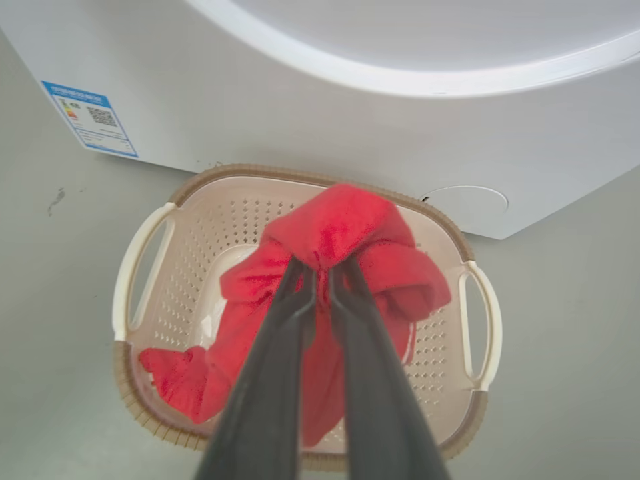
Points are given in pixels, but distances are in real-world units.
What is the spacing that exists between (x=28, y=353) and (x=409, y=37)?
0.51m

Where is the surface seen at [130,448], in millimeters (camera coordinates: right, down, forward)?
(-204, 224, 355)

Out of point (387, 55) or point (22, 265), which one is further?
point (22, 265)

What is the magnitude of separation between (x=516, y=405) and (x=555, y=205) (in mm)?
268

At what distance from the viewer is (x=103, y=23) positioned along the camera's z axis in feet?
0.85

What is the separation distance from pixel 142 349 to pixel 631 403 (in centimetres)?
65.2

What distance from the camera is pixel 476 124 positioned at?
296 millimetres

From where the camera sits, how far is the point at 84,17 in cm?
25.7

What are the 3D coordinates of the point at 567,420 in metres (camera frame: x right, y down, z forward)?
(0.338, 0.248, 0.434)

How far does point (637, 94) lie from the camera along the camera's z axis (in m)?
0.24

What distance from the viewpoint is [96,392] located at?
36.9 cm

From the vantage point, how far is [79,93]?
1.121 feet

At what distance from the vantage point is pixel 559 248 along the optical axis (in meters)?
0.55

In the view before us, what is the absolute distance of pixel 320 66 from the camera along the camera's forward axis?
274 millimetres

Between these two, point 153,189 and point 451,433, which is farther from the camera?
point 153,189

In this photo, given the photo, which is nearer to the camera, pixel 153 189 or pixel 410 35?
pixel 410 35

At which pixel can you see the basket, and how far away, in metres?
[239,171], 0.324 metres

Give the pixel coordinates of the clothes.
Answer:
[339, 221]

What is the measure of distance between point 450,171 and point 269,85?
0.703ft

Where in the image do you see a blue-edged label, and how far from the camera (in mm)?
[90, 119], 382 mm
